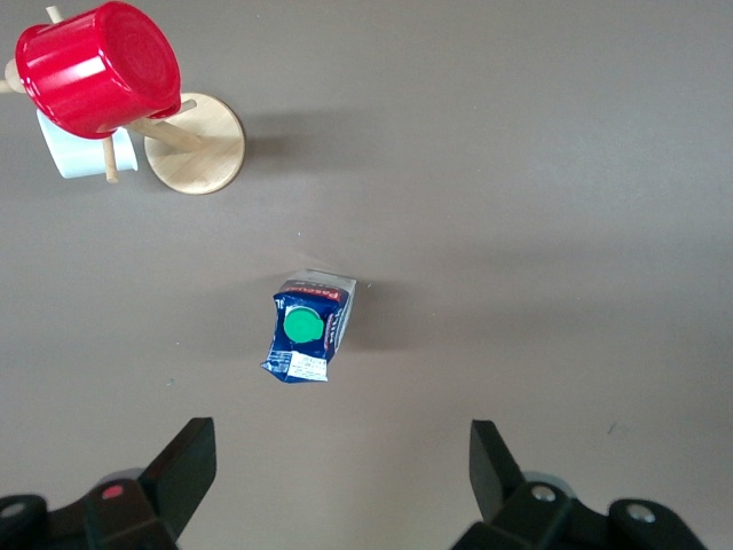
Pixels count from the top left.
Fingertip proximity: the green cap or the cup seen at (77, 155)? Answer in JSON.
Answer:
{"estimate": "green cap"}
